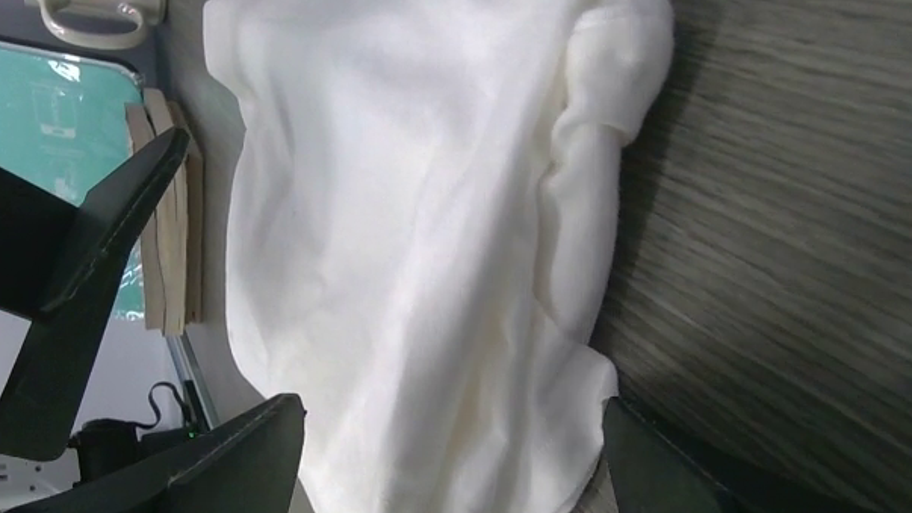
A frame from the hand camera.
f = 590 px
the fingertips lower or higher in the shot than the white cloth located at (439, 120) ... lower
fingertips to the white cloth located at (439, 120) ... 3 in
